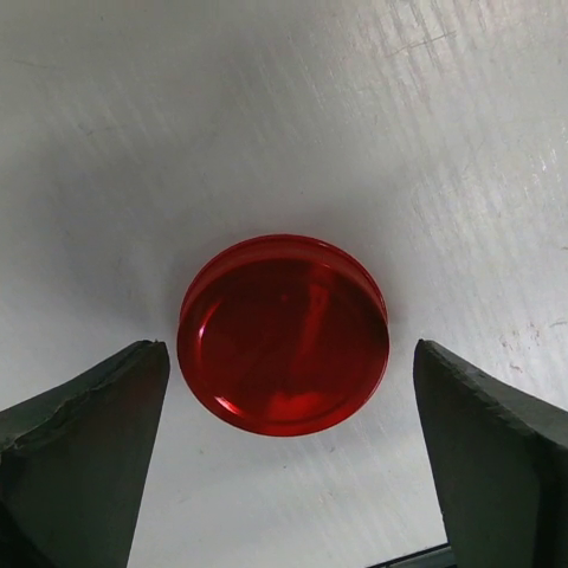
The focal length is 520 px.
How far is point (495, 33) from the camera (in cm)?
12.6
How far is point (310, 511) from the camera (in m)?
0.193
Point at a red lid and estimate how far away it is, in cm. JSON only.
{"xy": [284, 314], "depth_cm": 14.3}
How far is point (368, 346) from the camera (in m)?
0.147
